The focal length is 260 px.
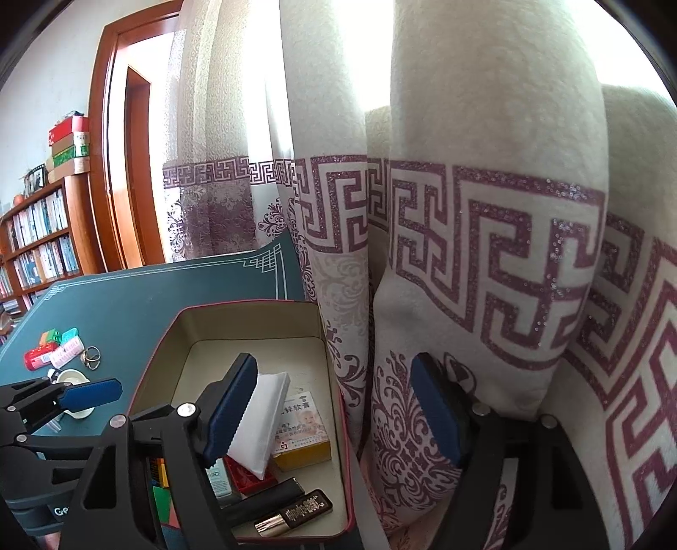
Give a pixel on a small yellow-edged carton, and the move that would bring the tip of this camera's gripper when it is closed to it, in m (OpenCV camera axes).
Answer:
(301, 427), offset (-0.026, 0.066, 0.046)

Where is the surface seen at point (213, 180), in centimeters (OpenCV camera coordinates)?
(-25.5, -23.0, 47.4)

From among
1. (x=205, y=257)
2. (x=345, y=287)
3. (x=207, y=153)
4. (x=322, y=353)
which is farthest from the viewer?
(x=205, y=257)

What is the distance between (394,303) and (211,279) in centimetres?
42.7

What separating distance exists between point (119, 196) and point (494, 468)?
69.13 inches

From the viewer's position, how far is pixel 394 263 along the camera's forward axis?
11.8cm

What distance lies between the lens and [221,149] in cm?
44.8

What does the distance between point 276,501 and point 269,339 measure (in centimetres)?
20.7

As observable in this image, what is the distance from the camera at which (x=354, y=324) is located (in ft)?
0.500

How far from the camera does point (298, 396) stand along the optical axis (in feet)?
0.655

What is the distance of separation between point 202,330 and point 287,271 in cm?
19.9

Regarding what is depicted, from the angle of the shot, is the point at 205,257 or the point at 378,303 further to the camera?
the point at 205,257

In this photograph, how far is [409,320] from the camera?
0.117m

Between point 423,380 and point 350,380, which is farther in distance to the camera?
point 350,380

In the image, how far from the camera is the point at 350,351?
16.2 centimetres

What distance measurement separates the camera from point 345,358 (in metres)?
0.166

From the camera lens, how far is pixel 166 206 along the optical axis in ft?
1.578

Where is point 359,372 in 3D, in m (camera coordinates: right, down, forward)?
(0.018, 0.057, 0.171)

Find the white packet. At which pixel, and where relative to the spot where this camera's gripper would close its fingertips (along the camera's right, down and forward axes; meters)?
(258,423), offset (-0.055, 0.060, 0.035)
